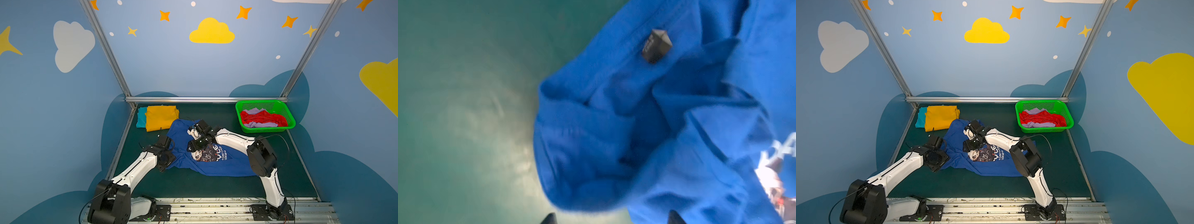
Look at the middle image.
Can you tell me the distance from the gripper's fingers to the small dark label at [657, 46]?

Around 0.090m

